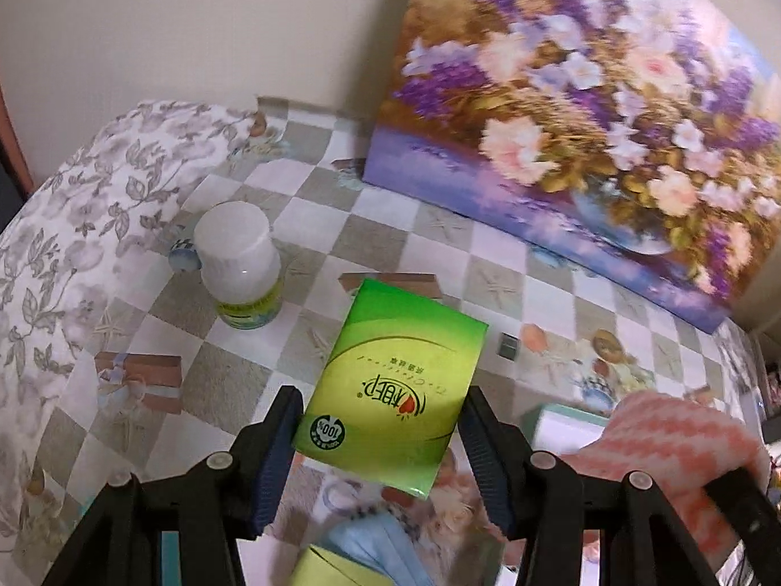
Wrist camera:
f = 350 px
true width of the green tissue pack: 0.045 m
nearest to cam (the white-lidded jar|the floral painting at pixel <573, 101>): The white-lidded jar
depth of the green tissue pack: 0.104 m
